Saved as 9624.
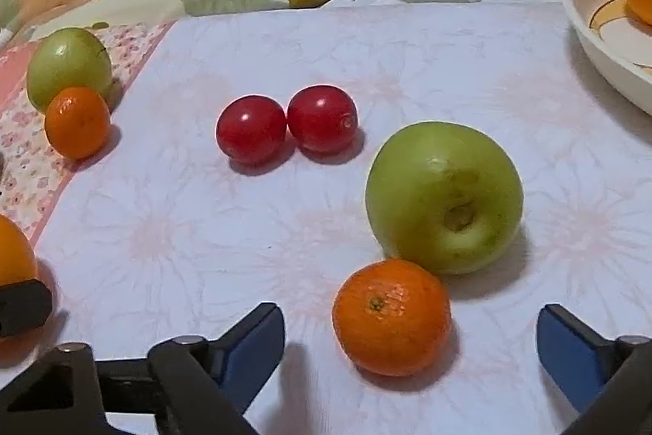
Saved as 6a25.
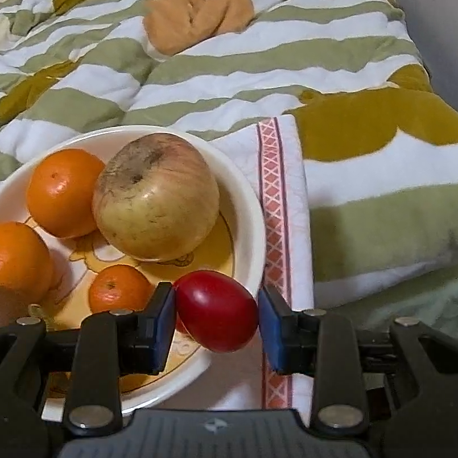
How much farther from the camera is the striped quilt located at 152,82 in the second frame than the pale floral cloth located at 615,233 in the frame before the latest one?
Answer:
20.4 inches
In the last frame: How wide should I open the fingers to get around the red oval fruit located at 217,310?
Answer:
Approx. 1.2 inches
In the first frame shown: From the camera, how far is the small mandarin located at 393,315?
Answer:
Approx. 5.7 inches
